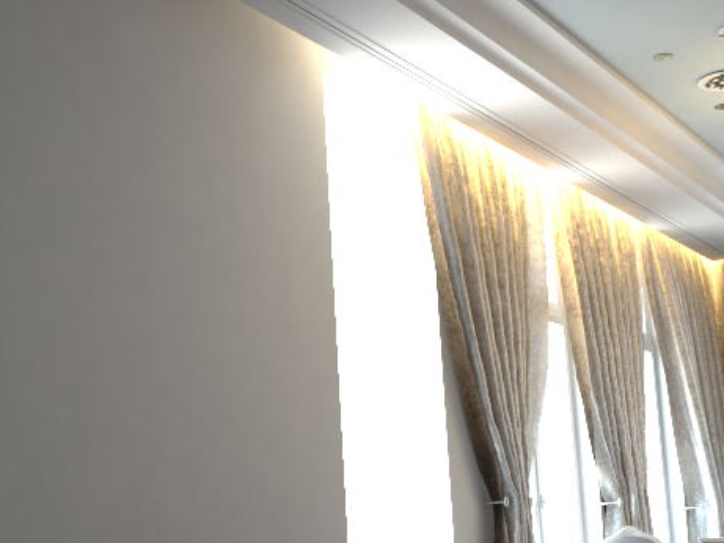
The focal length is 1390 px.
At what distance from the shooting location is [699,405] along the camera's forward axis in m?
13.4

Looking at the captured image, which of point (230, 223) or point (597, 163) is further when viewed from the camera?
point (597, 163)

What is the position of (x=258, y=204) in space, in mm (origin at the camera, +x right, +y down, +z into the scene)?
(-567, -365, 7701)

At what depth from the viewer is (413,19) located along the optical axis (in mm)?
7811

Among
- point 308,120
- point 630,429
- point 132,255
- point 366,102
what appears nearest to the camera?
point 132,255

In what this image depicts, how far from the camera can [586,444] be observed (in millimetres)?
11762

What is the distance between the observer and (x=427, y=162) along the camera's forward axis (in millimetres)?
9608

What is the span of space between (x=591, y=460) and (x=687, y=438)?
226 cm

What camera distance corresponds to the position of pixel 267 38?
8053 mm

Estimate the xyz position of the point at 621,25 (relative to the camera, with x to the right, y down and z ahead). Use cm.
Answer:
(163, -155, 878)

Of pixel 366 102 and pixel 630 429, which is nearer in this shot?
pixel 366 102

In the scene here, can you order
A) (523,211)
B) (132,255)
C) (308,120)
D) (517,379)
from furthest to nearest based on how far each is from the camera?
(523,211), (517,379), (308,120), (132,255)

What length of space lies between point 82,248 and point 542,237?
5.35 metres

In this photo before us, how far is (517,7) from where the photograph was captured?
27.1ft

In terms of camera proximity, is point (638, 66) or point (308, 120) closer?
point (308, 120)

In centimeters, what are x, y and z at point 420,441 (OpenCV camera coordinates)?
(39, 115, 938)

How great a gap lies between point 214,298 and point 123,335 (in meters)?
0.78

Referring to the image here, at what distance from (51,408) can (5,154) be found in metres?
1.10

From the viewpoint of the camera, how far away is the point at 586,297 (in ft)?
38.0

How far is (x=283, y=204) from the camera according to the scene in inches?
312

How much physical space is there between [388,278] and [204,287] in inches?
108

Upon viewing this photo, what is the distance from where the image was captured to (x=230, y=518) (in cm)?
703

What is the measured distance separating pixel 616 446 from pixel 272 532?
16.6ft
